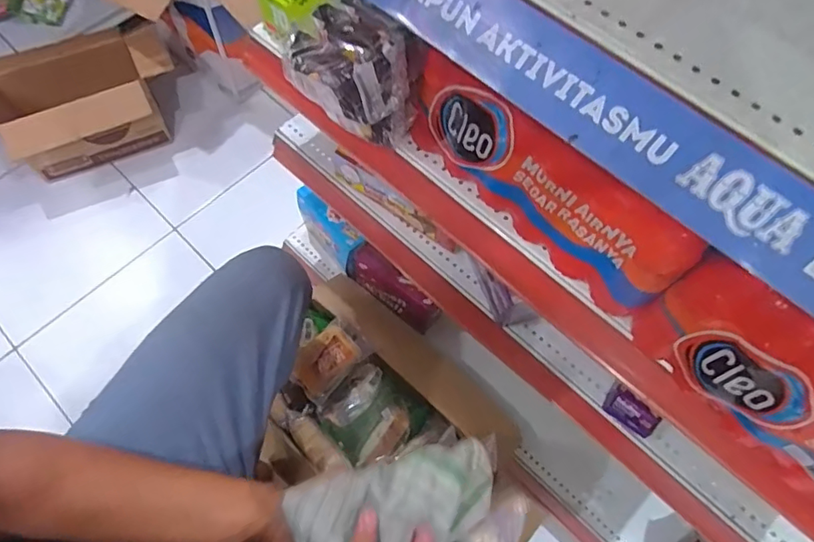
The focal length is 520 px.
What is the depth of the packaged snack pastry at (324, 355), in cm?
84.8
